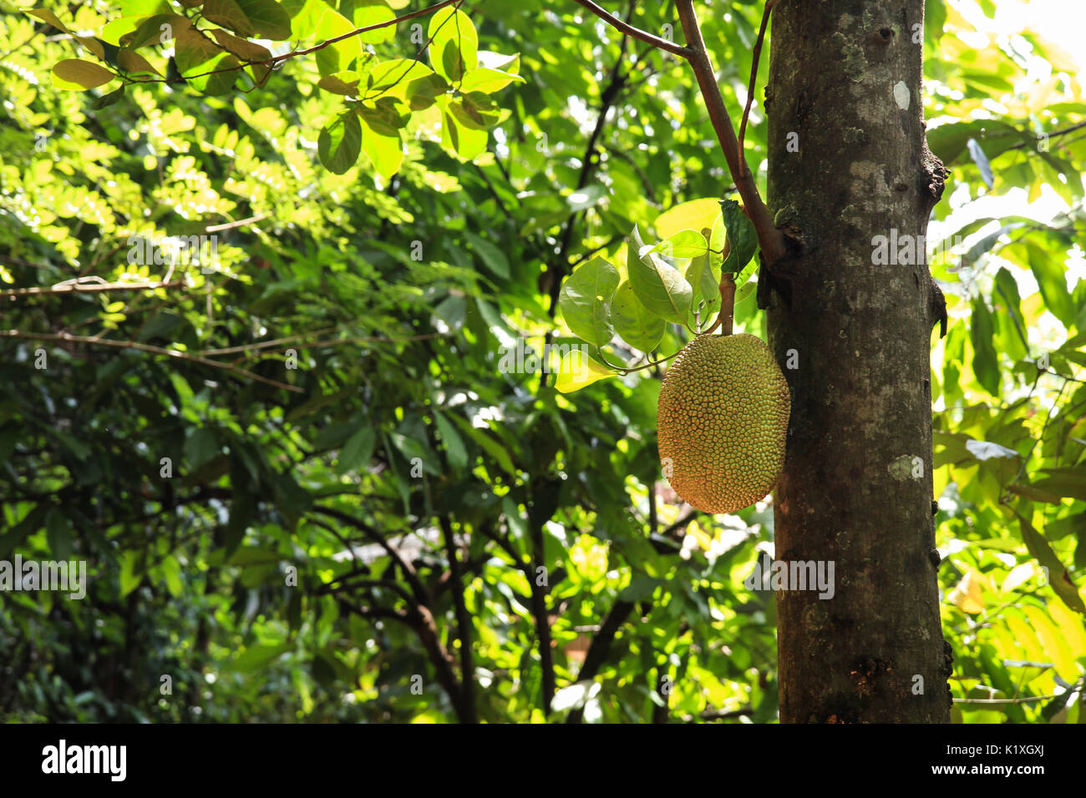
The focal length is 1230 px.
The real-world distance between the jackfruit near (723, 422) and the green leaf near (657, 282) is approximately 0.20 metres.
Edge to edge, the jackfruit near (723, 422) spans 0.17 metres.
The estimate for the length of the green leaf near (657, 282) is 0.13 metres.
